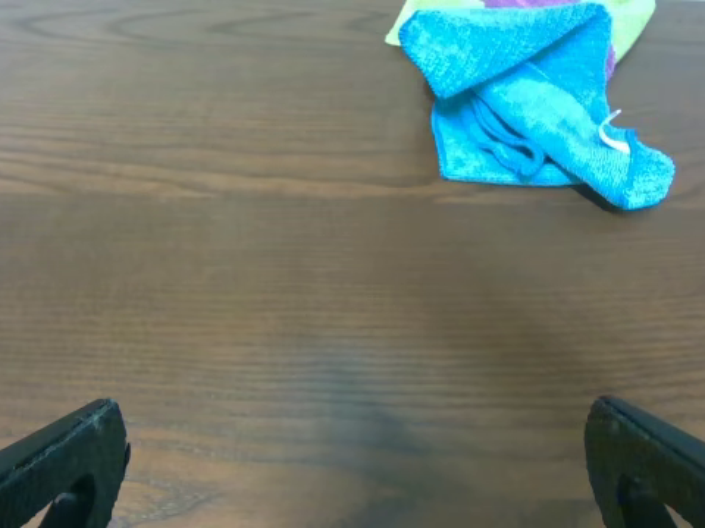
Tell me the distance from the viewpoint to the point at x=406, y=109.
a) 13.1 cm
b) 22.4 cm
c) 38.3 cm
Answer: c
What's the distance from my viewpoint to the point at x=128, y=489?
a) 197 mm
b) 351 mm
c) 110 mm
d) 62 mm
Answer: a
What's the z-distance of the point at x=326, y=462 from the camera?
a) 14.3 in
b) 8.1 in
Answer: b
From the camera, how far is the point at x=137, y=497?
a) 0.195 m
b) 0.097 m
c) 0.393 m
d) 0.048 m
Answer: a
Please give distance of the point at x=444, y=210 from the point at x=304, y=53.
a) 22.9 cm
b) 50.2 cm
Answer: a
